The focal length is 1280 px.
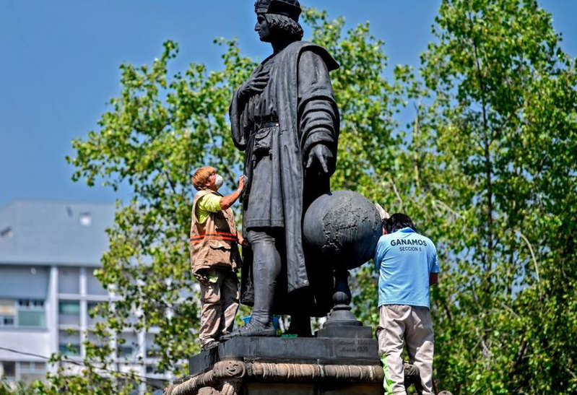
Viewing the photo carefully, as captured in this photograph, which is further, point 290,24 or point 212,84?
point 212,84

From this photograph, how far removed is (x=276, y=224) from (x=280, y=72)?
4.78 feet

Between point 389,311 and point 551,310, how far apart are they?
11.8 metres

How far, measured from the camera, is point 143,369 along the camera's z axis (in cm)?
7175

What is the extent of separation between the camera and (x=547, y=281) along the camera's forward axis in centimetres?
2241

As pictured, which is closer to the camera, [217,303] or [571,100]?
[217,303]

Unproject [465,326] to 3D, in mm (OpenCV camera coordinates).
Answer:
(3153, 2304, 22844)

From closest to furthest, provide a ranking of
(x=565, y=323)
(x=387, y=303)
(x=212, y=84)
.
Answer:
(x=387, y=303) < (x=565, y=323) < (x=212, y=84)

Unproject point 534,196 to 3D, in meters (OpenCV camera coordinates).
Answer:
(4.77, -0.01, 24.81)

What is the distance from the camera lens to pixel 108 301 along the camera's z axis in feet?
95.9

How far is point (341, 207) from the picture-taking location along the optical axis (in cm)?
1078

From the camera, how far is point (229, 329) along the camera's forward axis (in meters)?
11.8

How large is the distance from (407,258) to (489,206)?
1458cm

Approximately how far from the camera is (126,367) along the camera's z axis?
67.6 m

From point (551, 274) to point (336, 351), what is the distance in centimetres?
1328

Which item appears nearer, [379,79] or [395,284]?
[395,284]

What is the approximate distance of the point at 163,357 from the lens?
26.8 meters

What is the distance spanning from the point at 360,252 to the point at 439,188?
16.0 meters

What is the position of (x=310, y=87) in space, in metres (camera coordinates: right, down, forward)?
(0.19, -0.99, 11.48)

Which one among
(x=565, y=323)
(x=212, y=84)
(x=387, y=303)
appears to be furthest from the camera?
(x=212, y=84)

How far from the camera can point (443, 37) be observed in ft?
87.6

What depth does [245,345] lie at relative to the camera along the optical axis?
10539 mm

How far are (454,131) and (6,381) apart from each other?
19876mm
